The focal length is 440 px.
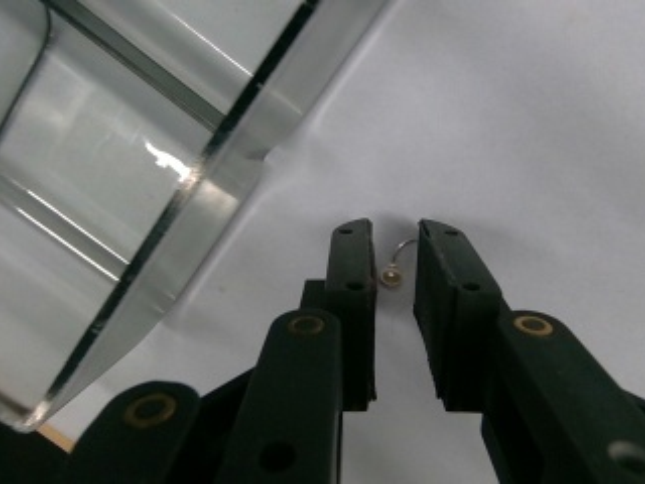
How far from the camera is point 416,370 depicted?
117 mm

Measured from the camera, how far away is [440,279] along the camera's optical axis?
0.077 meters

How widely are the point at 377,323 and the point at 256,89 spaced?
7.2cm

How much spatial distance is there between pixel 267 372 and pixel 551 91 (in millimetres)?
89

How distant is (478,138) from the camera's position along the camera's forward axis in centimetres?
10.2

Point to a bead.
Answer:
(392, 275)

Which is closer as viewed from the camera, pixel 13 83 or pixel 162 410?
pixel 162 410

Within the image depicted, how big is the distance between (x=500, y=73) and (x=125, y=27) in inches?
3.51

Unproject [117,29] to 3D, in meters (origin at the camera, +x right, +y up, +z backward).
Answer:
(-0.048, 0.051, -0.108)

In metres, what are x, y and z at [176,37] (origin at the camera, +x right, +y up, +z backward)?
(-0.034, 0.048, -0.106)

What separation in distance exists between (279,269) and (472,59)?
70 millimetres

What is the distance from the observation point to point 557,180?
102 millimetres

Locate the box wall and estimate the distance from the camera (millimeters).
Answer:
[113,202], 117 millimeters

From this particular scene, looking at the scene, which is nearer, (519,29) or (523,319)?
(523,319)

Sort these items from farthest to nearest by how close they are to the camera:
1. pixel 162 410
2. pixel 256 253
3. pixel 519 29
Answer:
pixel 256 253 → pixel 519 29 → pixel 162 410

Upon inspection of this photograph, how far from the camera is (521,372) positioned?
58mm

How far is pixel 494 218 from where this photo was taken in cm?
10.6

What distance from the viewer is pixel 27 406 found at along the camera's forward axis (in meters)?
0.135

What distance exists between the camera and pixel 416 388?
0.118m
